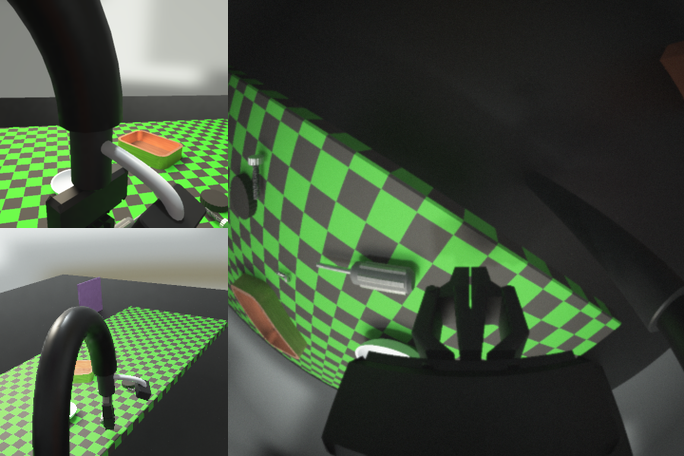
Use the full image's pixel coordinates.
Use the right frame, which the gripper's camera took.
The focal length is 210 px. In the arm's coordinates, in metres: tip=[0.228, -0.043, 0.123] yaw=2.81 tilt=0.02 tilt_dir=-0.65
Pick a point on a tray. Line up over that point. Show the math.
Tray: pixel (272, 313)
Where the gripper would land: (471, 256)
Gap right in the image ≈ -0.295 m
Gap up in the image ≈ -0.105 m
Image right, in the arm's axes = (cos(yaw), sin(yaw)) = (cos(2.81), sin(2.81)) = (-0.946, 0.326)
Image up, in the arm's axes = (-sin(yaw), cos(yaw)) = (-0.326, -0.946)
Move = gap right × image right + gap up × image up = -0.295 × (-0.946, 0.326) + (-0.105) × (-0.326, -0.946) = (0.313, 0.003) m
Goal = tip + move = (0.228, -0.043) + (0.313, 0.003) = (0.541, -0.040) m
Distance to move = √(0.313² + 0.003²) = 0.313 m
Already lined up (within 0.02 m)? 0.313 ≥ 0.02, so no
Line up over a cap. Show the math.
Cap: pixel (243, 196)
Where the gripper would land: (471, 256)
Gap right in the image ≈ -0.248 m
Gap up in the image ≈ 0.068 m
Image right, in the arm's axes = (cos(yaw), sin(yaw)) = (cos(2.81), sin(2.81)) = (-0.946, 0.326)
Image up, in the arm's axes = (-sin(yaw), cos(yaw)) = (-0.326, -0.946)
Move = gap right × image right + gap up × image up = -0.248 × (-0.946, 0.326) + 0.068 × (-0.326, -0.946) = (0.212, -0.145) m
Goal = tip + move = (0.228, -0.043) + (0.212, -0.145) = (0.440, -0.188) m
Distance to move = √(0.212² + (-0.145)²) = 0.257 m
Already lined up (within 0.02 m)? 0.257 ≥ 0.02, so no
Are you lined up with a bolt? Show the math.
Bolt: pixel (287, 276)
Where the gripper would land: (471, 256)
Gap right in the image ≈ -0.219 m
Gap up in the image ≈ -0.037 m
Image right, in the arm's axes = (cos(yaw), sin(yaw)) = (cos(2.81), sin(2.81)) = (-0.946, 0.326)
Image up, in the arm's axes = (-sin(yaw), cos(yaw)) = (-0.326, -0.946)
Move = gap right × image right + gap up × image up = -0.219 × (-0.946, 0.326) + (-0.037) × (-0.326, -0.946) = (0.219, -0.036) m
Goal = tip + move = (0.228, -0.043) + (0.219, -0.036) = (0.447, -0.079) m
Distance to move = √(0.219² + (-0.036)²) = 0.222 m
Lined up (within 0.02 m)? 0.222 ≥ 0.02, so no
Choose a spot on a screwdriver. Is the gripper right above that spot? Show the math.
Screwdriver: pixel (378, 276)
Where the gripper would land: (471, 256)
Gap right in the image ≈ -0.073 m
Gap up in the image ≈ -0.009 m
Image right, in the arm's axes = (cos(yaw), sin(yaw)) = (cos(2.81), sin(2.81)) = (-0.946, 0.326)
Image up, in the arm's axes = (-sin(yaw), cos(yaw)) = (-0.326, -0.946)
Move = gap right × image right + gap up × image up = -0.073 × (-0.946, 0.326) + (-0.009) × (-0.326, -0.946) = (0.072, -0.015) m
Goal = tip + move = (0.228, -0.043) + (0.072, -0.015) = (0.300, -0.058) m
Distance to move = √(0.072² + (-0.015)²) = 0.074 m
Lined up (within 0.02 m)? 0.074 ≥ 0.02, so no
